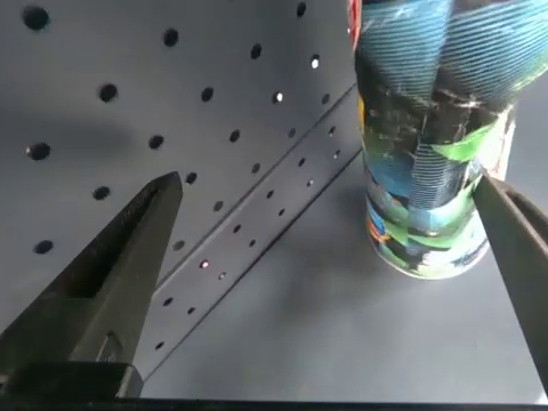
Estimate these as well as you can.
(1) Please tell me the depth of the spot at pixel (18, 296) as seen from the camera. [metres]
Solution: approximately 0.131 metres
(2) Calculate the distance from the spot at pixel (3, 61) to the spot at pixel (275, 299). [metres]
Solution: approximately 0.168 metres
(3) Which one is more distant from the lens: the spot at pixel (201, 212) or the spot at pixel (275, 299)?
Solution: the spot at pixel (275, 299)
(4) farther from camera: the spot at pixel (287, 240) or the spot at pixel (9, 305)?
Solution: the spot at pixel (287, 240)
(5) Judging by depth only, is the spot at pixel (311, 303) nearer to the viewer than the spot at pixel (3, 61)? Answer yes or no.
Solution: no
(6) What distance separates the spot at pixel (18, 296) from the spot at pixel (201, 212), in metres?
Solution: approximately 0.074 metres
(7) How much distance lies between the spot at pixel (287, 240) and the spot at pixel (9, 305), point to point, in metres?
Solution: approximately 0.143 metres
